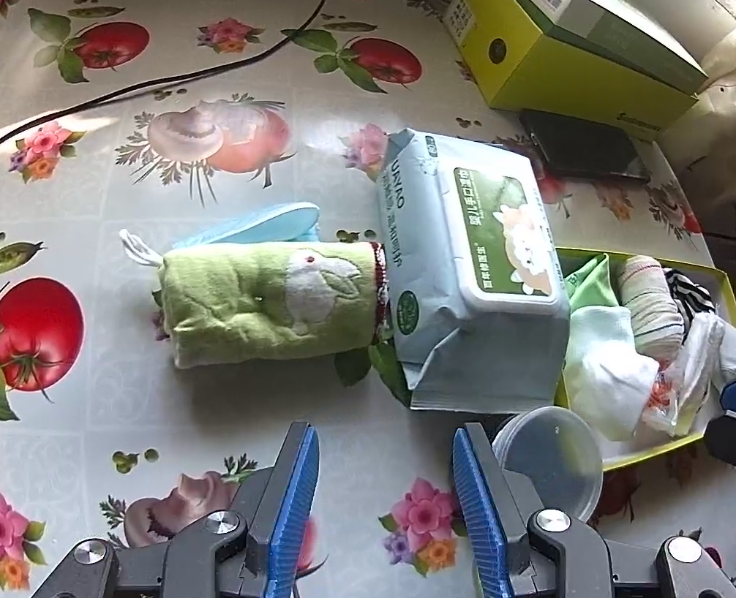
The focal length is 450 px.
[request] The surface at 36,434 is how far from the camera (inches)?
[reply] Close to 7.4 in.
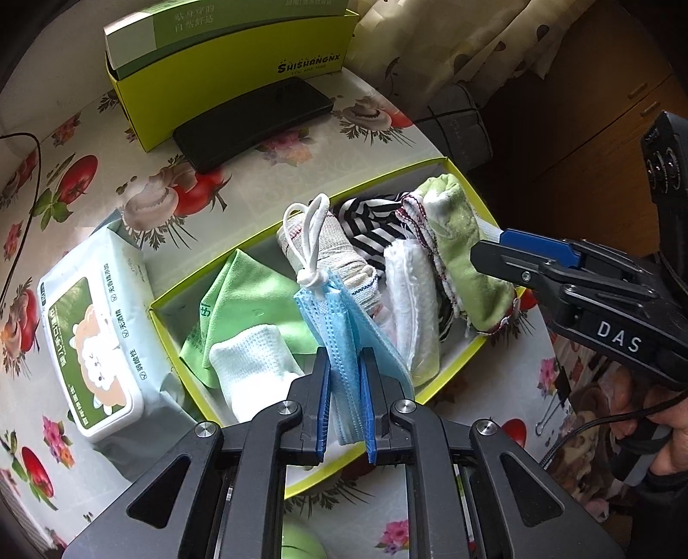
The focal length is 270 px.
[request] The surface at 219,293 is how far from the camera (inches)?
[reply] Close to 5.9 in.
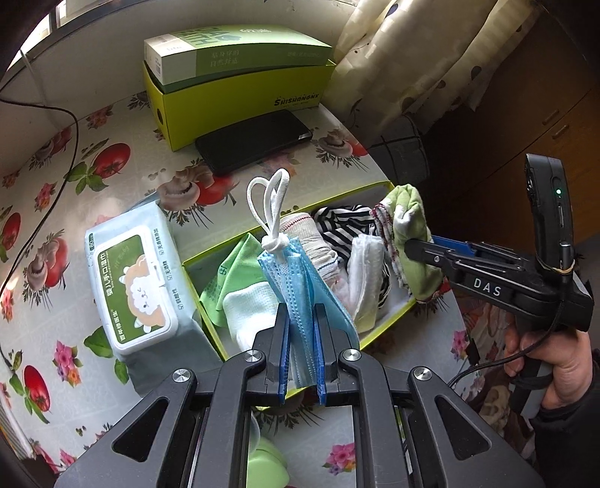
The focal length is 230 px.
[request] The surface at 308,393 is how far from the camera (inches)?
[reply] Close to 8.4 in.
